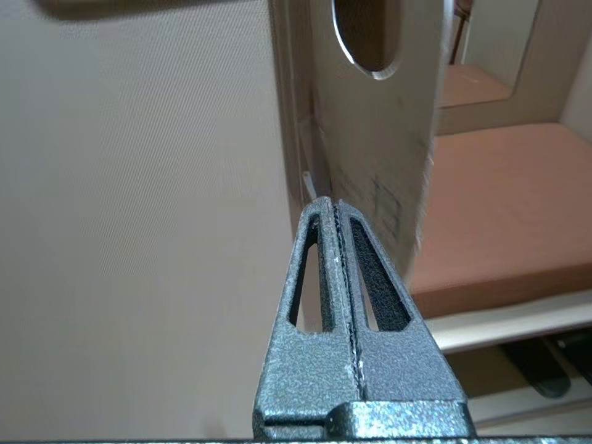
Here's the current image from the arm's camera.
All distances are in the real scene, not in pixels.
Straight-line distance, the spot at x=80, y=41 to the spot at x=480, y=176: 33 in.
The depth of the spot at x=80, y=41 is 8 in.
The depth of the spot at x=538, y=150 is 36 in.
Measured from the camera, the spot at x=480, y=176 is 34 in away.
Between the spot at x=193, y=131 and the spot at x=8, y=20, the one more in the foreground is the spot at x=8, y=20.
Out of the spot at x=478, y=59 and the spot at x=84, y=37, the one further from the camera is the spot at x=478, y=59.
